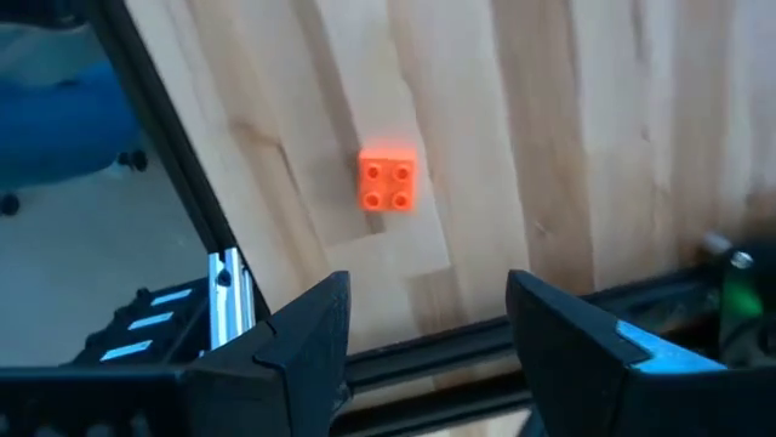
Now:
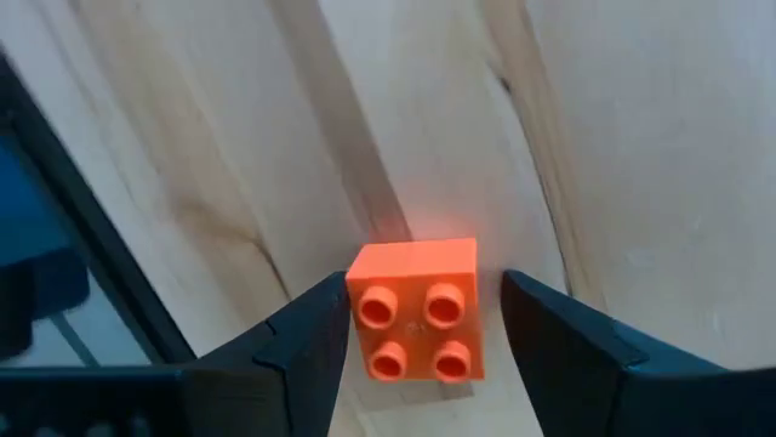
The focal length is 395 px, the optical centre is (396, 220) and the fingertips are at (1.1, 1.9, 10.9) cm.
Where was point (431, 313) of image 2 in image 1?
[396, 175]
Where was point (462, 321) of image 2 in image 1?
[408, 179]
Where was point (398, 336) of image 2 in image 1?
[380, 185]
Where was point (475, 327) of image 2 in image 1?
[412, 182]
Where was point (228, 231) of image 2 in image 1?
[262, 140]
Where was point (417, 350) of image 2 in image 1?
[387, 191]
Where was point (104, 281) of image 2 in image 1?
[174, 169]
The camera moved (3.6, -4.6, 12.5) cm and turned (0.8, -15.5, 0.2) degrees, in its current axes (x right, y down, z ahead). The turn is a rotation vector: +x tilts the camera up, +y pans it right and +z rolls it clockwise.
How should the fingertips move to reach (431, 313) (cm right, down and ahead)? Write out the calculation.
Same point in image 1: (396, 175)
Lens distortion: small
With the camera's turn undone = (396, 175) rotated by (-0.8, 15.5, -0.2) degrees = (505, 179)
Parallax in y = 179 − 313 = -134 px
Pixels from centre = 179 − 220 = -41 px
Depth = (focal length × move down − pixels from centre × move ahead) ÷ parallax = (395 × (-4.6) − (-41) × 12.5) ÷ (-134) = (-1817 − (-512.5)) ÷ (-134) = -1304.5 ÷ (-134) = 9.7 cm
Right of the camera = (x − centre x) × depth ÷ focal length = (431 − 396) × 9.7 ÷ 395 = 0.9 cm
Down from the camera = (y − centre y) × depth ÷ focal length = (313 − 220) × 9.7 ÷ 395 = 2.3 cm
From the fingertips = (right, down, depth) − fingertips = (0.9, 2.3, 9.7) − (1.1, 1.9, 10.9) = (-0.2, 0.4, -1.2) cm
Is that point where the fingertips would close? yes
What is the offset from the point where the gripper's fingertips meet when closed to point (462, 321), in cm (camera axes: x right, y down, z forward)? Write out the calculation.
Same point in image 1: (408, 179)
Lens distortion: small
With the camera's turn undone = (408, 179) rotated by (-0.8, 15.5, -0.2) degrees = (518, 183)
Parallax in y = 183 − 321 = -138 px
Pixels from centre = 183 − 220 = -37 px
Depth = (focal length × move down − pixels from centre × move ahead) ÷ parallax = (395 × (-4.6) − (-37) × 12.5) ÷ (-138) = (-1817 − (-462.5)) ÷ (-138) = -1354.5 ÷ (-138) = 9.8 cm
Right of the camera = (x − centre x) × depth ÷ focal length = (462 − 396) × 9.8 ÷ 395 = 1.6 cm
Down from the camera = (y − centre y) × depth ÷ focal length = (321 − 220) × 9.8 ÷ 395 = 2.5 cm
From the fingertips = (right, down, depth) − fingertips = (1.6, 2.5, 9.8) − (1.1, 1.9, 10.9) = (0.5, 0.6, -1.1) cm
Is that point where the fingertips would close? yes
